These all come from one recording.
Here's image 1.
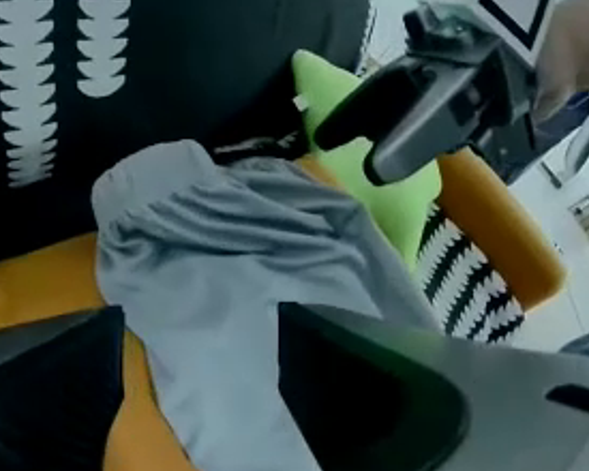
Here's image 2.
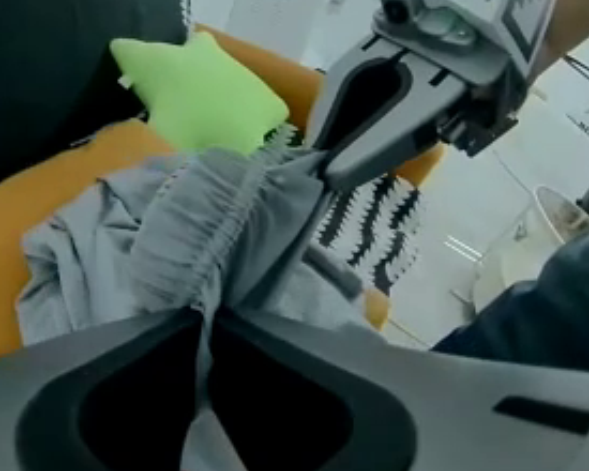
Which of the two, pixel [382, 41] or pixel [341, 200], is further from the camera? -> Pixel [341, 200]
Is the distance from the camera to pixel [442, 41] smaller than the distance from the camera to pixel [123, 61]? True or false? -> True
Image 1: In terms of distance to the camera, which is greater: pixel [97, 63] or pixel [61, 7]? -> Pixel [97, 63]
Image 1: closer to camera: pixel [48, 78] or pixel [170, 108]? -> Pixel [48, 78]
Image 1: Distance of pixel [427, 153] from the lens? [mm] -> 209 millimeters
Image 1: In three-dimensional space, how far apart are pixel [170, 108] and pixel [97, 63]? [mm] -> 109 millimeters
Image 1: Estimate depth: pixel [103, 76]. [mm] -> 225 millimeters
